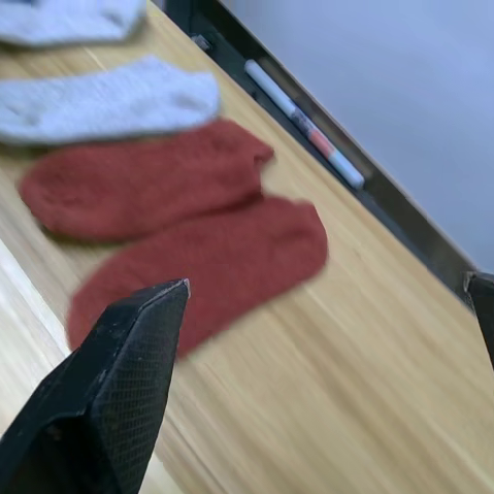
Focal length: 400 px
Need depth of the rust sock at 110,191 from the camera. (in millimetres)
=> 293 millimetres, roughly.
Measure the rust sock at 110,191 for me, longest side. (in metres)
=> 0.18 metres, roughly.
